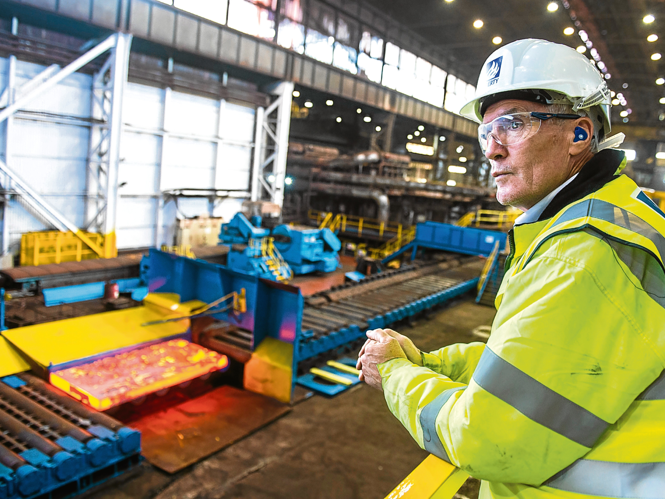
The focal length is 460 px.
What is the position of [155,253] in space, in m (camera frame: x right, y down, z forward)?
(-2.70, 0.06, 7.06)

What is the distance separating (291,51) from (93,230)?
928cm

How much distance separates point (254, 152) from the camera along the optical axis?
1780cm

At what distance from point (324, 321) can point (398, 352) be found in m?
6.99

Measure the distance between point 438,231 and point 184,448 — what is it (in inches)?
485

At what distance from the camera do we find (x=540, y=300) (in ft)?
3.11

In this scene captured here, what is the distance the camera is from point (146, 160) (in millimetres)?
14530

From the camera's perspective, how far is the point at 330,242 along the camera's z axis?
16068mm

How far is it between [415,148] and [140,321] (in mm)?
26391

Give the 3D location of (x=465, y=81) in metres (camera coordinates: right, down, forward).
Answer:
(8.21, -10.34, 27.98)

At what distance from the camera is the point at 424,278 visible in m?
12.9

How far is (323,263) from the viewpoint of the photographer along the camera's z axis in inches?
624

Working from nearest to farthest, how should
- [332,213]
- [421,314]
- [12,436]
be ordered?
[12,436] → [421,314] → [332,213]

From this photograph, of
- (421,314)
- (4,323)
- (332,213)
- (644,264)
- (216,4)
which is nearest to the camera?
(644,264)

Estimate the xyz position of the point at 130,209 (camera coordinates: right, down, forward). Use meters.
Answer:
(-6.26, -1.23, 14.37)

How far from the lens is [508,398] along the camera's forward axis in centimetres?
94

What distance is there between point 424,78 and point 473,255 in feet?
41.9

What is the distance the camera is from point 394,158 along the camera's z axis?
894 inches

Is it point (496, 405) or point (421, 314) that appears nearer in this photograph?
point (496, 405)

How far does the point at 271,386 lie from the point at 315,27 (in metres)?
15.8

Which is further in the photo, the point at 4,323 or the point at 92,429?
the point at 4,323

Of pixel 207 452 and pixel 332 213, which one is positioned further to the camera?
pixel 332 213

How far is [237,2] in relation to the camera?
15.1 metres
